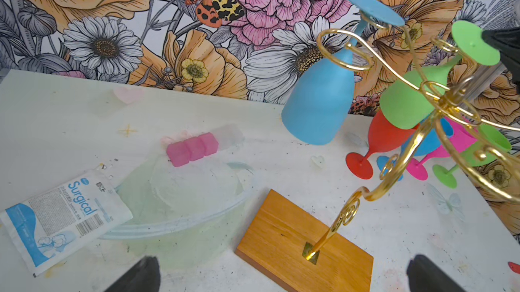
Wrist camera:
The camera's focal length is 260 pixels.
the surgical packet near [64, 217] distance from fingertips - 38.5 cm
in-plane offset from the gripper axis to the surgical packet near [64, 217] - left: 29.2 cm, down: 16.4 cm
